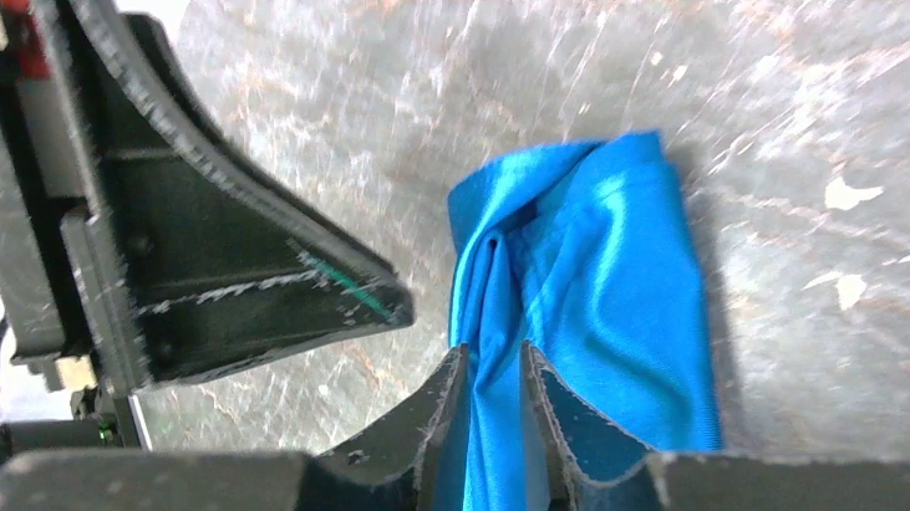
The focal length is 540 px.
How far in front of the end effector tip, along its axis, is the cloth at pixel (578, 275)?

around 28 mm

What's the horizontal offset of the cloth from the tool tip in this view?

right 25 mm

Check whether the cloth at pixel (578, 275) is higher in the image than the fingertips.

yes

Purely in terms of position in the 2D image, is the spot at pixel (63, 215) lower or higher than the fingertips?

higher

